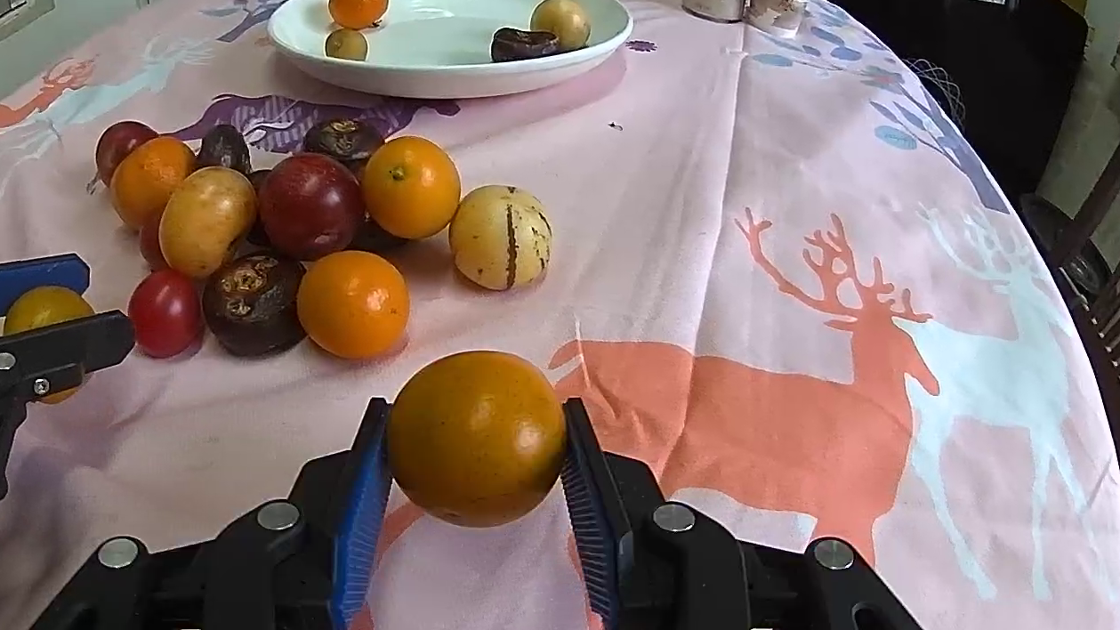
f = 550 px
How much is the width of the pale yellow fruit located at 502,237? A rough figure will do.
4 cm wide.

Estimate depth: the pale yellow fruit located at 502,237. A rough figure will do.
The camera is 19 cm from the pale yellow fruit located at 502,237.

